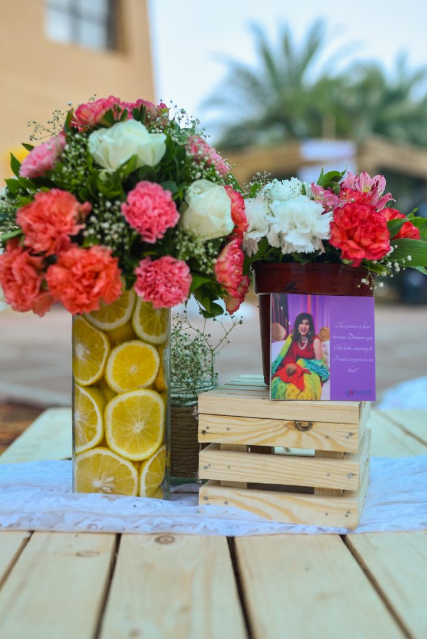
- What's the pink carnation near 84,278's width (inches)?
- About 2.8 inches across.
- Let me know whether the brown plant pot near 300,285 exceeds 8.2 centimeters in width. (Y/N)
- Y
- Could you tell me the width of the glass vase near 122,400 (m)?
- I'd estimate 0.101 meters.
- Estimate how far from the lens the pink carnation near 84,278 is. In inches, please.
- Estimated at 39.7 inches.
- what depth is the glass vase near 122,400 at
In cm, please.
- Maybe 110.3 centimeters.
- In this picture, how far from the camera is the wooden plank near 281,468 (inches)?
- Roughly 42.8 inches.
